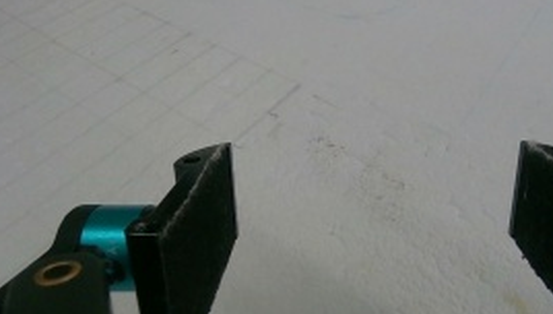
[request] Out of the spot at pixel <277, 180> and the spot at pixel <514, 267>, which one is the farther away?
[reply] The spot at pixel <277, 180>
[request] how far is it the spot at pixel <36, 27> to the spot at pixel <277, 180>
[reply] Approx. 19 cm
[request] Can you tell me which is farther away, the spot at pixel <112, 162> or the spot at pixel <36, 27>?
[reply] The spot at pixel <36, 27>
